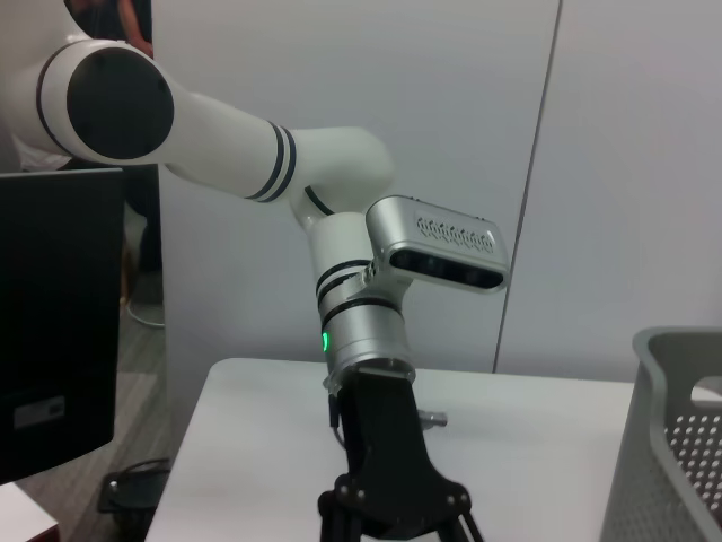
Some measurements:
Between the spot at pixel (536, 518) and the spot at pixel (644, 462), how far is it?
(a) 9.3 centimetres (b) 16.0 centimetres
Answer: (b)
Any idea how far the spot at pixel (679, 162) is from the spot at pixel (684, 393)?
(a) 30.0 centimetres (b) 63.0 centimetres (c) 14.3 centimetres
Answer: (a)
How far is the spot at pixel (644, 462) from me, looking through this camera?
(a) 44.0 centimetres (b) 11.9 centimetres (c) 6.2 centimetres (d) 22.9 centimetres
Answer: (a)
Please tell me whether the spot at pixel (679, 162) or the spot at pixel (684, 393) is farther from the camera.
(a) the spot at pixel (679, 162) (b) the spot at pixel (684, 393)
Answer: (a)
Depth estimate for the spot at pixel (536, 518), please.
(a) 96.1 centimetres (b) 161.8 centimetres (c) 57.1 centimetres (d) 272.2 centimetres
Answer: (c)
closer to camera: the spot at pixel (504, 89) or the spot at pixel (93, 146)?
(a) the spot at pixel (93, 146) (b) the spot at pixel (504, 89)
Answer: (a)
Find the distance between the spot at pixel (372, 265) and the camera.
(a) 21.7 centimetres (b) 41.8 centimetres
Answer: (b)
